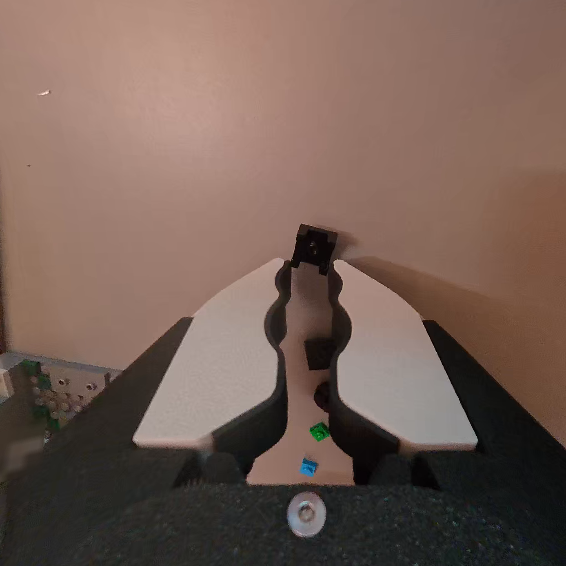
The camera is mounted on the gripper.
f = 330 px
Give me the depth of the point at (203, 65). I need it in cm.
13.4 centimetres
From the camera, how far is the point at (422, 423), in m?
0.064 metres
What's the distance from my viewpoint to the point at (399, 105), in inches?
4.9 inches
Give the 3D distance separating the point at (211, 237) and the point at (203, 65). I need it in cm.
6.9 centimetres
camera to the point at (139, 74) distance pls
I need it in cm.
14.0 centimetres
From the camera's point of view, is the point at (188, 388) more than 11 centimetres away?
no
